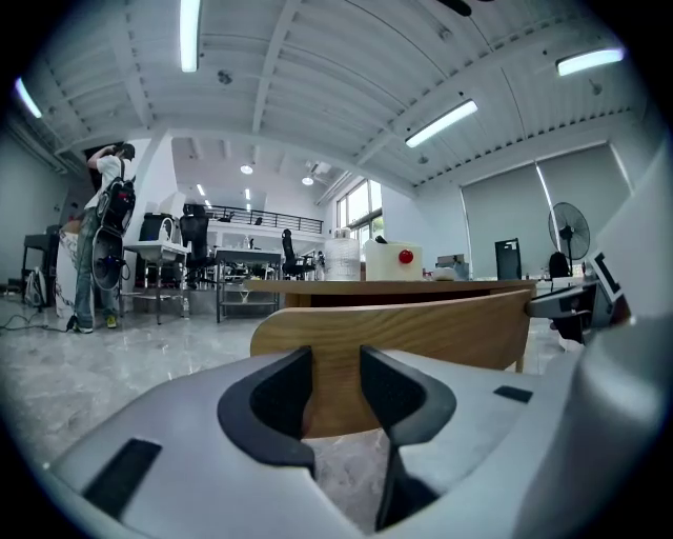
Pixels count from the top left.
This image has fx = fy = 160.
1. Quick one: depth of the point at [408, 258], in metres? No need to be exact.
Roughly 0.3 m
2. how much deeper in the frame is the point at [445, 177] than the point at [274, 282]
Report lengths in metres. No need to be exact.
Roughly 2.8 m
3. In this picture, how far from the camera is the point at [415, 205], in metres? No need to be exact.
Roughly 3.8 m
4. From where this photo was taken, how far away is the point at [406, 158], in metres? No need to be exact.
Roughly 2.7 m
